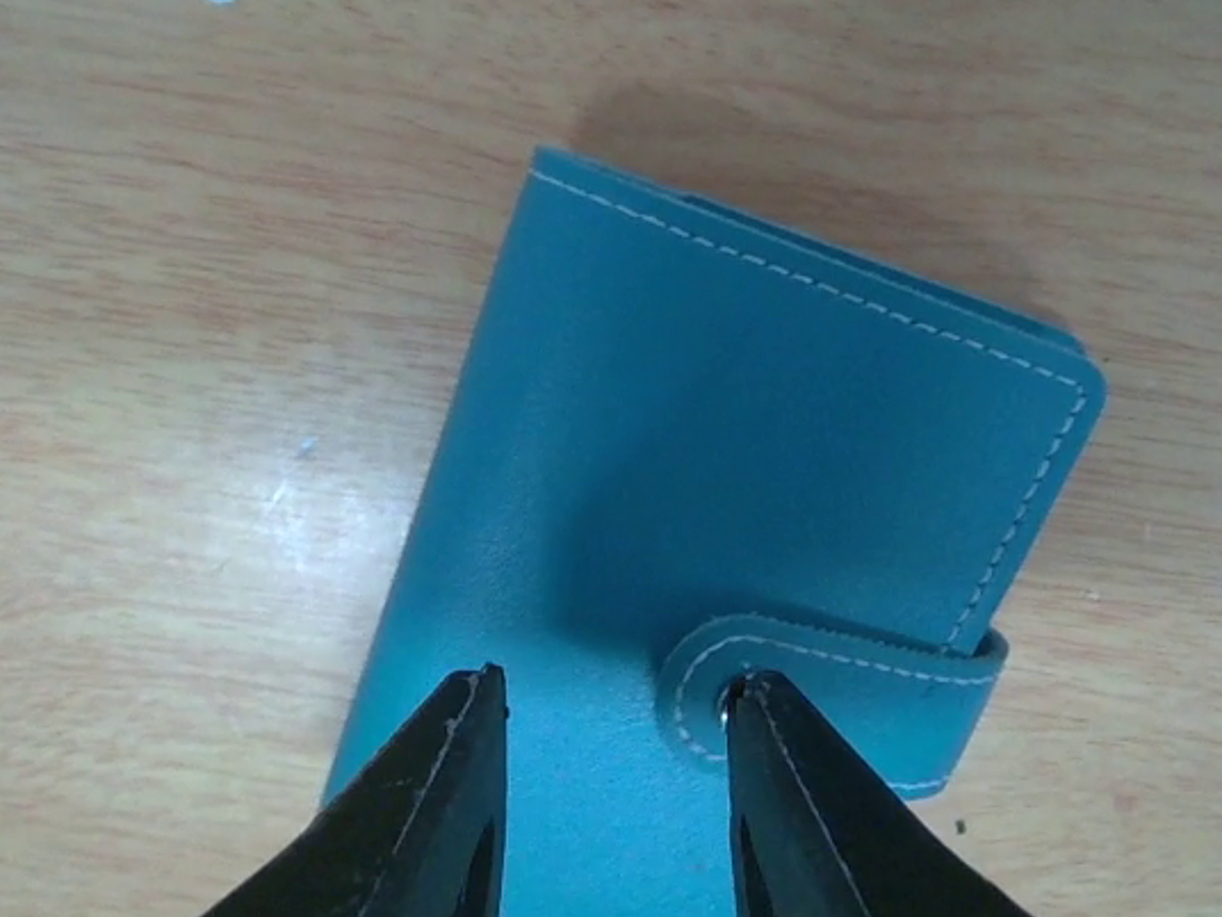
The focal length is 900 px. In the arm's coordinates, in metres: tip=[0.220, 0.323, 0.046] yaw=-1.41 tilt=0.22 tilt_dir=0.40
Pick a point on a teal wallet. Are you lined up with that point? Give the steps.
Teal wallet: pixel (742, 448)
Spot straight below the gripper: (624, 646)
Error right in the image ≈ 0.013 m
Error up in the image ≈ 0.025 m
Image right, in the arm's axes = (cos(yaw), sin(yaw)) = (cos(-1.41), sin(-1.41)) = (0.160, -0.987)
Image up, in the arm's axes = (-sin(yaw), cos(yaw)) = (0.987, 0.160)
Move = error right × image right + error up × image up = 0.013 × (0.160, -0.987) + 0.025 × (0.987, 0.160) = (0.027, -0.009) m
Goal = tip + move = (0.220, 0.323) + (0.027, -0.009) = (0.247, 0.314) m
Distance to move = √(0.027² + (-0.009)²) = 0.028 m
Lined up (within 0.02 m)? 0.028 ≥ 0.02, so no
